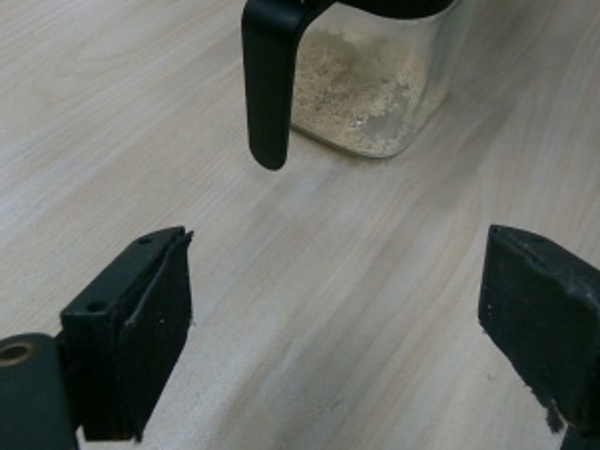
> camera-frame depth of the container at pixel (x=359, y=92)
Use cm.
About 16.8 centimeters.
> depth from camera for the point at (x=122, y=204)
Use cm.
About 17.5 centimeters.
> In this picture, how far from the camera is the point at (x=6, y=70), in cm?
About 22.1 centimeters.
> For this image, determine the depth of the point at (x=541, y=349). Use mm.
About 78 millimeters.
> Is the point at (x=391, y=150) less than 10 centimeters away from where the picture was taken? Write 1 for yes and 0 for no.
0
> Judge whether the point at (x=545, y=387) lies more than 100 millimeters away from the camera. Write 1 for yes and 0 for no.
0
